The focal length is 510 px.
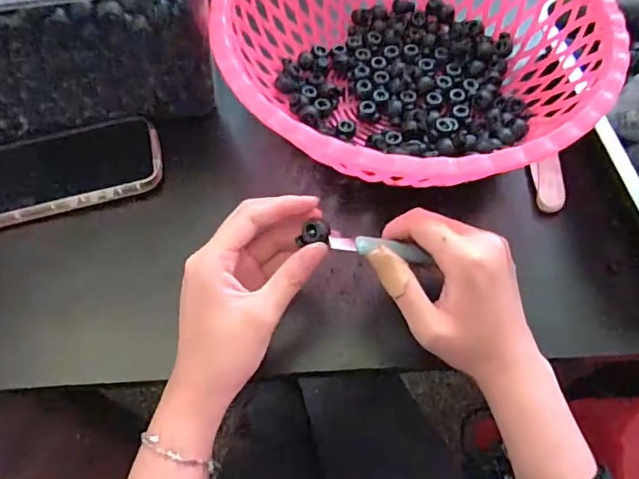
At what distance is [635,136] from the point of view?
0.404 meters

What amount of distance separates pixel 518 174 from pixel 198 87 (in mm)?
282

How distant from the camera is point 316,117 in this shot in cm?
42.3

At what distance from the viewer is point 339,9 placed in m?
0.494

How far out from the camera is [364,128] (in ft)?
1.423

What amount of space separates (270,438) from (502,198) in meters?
0.544

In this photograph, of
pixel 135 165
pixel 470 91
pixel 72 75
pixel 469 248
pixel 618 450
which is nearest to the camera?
pixel 469 248

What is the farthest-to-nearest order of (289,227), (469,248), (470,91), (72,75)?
(470,91), (72,75), (289,227), (469,248)

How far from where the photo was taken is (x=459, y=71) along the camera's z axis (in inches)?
17.75

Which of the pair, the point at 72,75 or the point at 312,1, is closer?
the point at 72,75

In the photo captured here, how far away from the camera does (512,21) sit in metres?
0.455

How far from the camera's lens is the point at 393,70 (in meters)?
0.450

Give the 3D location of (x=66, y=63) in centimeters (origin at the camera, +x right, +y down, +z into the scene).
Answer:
(-19.1, -13.4, 38.2)

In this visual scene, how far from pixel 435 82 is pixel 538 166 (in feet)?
0.380

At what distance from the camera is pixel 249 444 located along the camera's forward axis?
2.556ft

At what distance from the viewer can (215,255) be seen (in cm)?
29.8

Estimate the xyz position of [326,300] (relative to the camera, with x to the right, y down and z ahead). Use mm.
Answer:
(6, 45, 382)

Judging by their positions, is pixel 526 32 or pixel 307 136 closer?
pixel 307 136

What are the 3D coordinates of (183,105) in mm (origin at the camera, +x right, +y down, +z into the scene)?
(-120, -119, 443)

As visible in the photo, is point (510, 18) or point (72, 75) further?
point (510, 18)

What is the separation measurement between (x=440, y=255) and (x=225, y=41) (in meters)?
0.212

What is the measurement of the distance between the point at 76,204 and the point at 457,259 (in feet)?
0.977

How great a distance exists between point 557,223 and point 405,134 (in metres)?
0.147
